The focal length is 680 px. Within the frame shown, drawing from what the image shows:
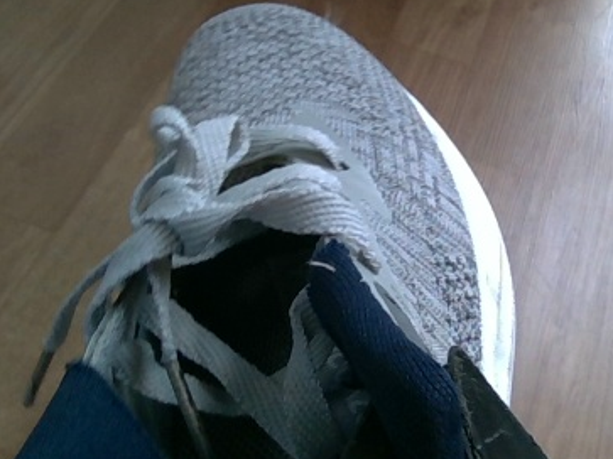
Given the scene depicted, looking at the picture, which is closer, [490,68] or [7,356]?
[7,356]

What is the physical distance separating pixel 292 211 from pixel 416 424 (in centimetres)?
4.5

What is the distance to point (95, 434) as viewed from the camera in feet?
0.352

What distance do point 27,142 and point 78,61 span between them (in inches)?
4.73

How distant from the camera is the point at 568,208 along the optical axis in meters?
0.693

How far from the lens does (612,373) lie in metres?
0.598

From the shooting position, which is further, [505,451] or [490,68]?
[490,68]

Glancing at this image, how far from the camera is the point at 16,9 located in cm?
81.9

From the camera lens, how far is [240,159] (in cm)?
13.6

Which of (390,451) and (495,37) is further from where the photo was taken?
(495,37)

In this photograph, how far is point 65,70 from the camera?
0.772 m

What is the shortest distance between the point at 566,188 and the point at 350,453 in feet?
2.288

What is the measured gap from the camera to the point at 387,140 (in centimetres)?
16.1

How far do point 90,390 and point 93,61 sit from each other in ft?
2.400

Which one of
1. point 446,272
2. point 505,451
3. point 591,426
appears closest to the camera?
point 505,451

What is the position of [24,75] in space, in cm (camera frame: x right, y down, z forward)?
(-30.7, -17.0, 76.7)

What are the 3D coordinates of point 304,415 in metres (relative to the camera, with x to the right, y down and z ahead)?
(0.000, 0.030, 0.111)

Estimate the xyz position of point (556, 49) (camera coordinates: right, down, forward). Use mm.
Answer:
(315, -227, 816)

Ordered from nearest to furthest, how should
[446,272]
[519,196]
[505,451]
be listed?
[505,451], [446,272], [519,196]

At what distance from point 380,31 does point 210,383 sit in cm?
75.7

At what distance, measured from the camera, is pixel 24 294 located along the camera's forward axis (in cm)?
63.1

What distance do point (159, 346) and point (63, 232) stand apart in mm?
581

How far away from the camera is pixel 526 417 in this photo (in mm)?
574
